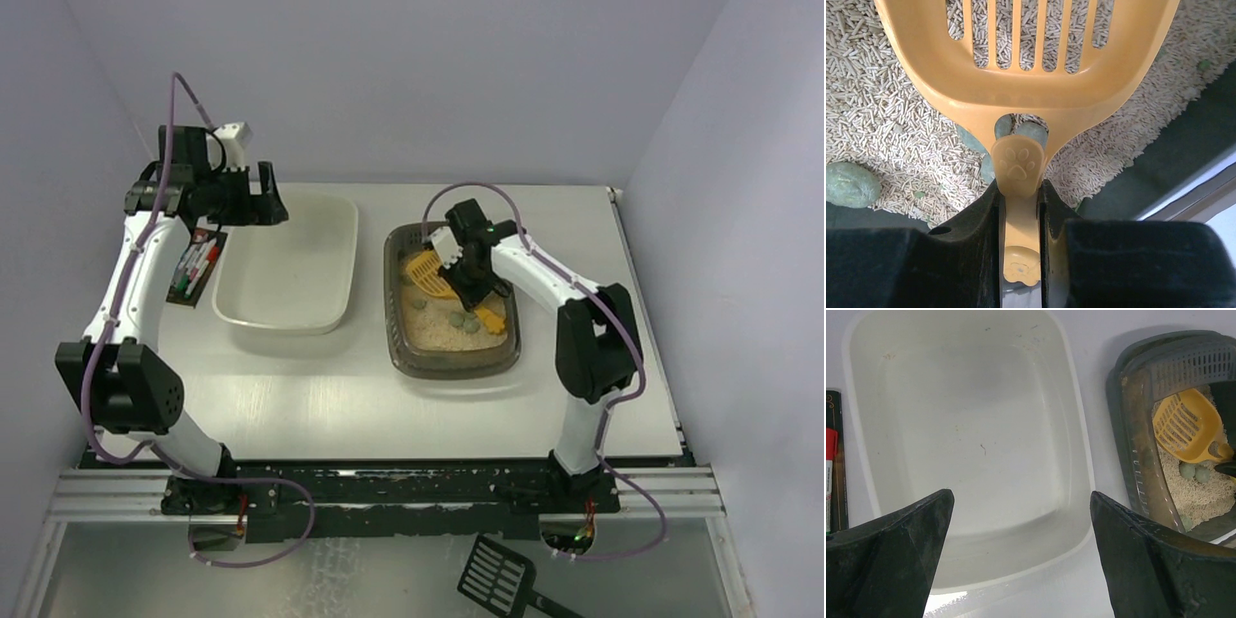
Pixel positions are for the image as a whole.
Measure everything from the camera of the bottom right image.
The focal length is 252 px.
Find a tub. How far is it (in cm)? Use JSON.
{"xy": [967, 420], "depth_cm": 38.0}
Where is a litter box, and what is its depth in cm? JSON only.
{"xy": [1117, 420], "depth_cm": 42.3}
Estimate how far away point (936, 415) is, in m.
0.368
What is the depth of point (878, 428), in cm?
32.6
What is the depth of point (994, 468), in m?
0.391
